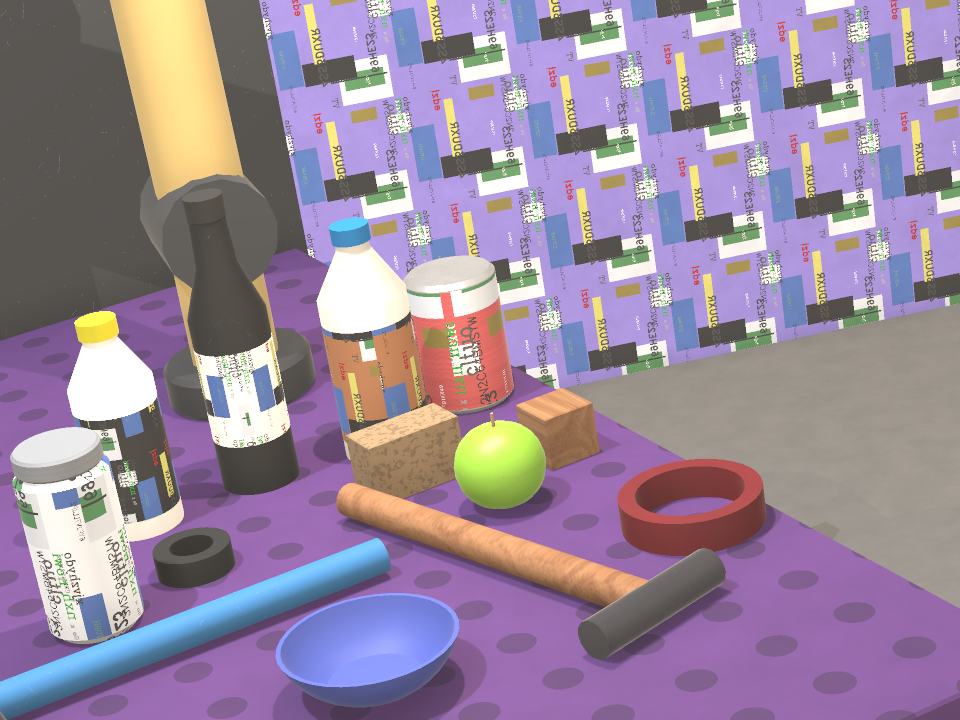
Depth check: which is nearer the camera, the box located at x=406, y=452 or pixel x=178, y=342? the box located at x=406, y=452
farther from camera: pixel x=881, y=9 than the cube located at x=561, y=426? yes
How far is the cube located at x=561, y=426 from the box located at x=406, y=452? 0.4 ft
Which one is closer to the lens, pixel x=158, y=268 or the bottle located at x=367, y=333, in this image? the bottle located at x=367, y=333
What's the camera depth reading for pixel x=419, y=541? 5.2 ft
